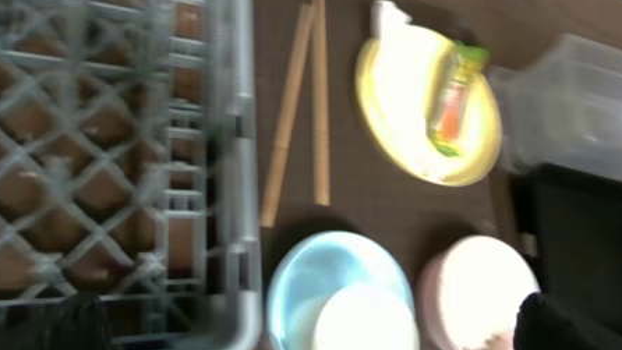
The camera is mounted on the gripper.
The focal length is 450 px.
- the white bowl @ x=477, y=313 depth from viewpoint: 45.3cm.
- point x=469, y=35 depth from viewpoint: 56.6cm.
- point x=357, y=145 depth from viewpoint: 44.9cm.
